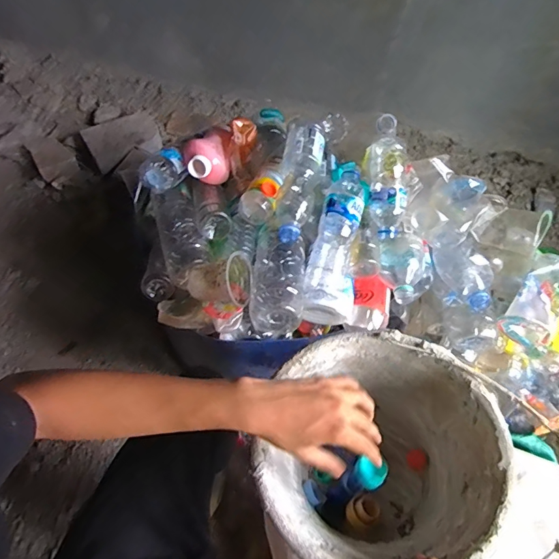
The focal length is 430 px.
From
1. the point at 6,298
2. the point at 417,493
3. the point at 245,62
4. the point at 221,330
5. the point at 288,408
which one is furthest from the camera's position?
the point at 245,62

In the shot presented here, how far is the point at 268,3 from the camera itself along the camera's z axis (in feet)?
4.698

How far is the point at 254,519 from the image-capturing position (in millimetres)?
938

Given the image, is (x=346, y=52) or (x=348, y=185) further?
(x=346, y=52)

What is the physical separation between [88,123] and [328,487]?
162.5 centimetres

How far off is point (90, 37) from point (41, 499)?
61.54 inches

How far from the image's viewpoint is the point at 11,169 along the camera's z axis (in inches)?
60.13

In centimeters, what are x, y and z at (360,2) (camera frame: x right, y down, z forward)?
(25.5, -87.6, 135.7)

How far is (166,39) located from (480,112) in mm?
1146

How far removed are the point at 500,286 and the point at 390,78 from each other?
93.7 cm

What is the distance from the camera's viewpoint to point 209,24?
4.911 ft

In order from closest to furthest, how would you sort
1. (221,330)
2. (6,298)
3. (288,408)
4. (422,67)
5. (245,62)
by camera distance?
(288,408) → (221,330) → (6,298) → (422,67) → (245,62)

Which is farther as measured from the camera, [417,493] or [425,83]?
[425,83]

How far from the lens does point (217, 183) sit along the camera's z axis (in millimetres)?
814

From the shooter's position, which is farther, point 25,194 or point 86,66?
point 86,66

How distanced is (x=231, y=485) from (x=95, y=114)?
144.0cm

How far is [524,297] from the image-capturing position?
2.579ft

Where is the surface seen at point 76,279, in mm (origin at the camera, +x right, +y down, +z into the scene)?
(-613, 1, 1296)

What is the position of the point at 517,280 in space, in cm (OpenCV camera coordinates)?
(45.8, 0.2, 82.8)

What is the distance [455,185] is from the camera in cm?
77.0

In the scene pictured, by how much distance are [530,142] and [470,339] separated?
43.12 inches

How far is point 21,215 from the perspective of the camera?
142.8 centimetres

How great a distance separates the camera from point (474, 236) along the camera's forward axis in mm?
801
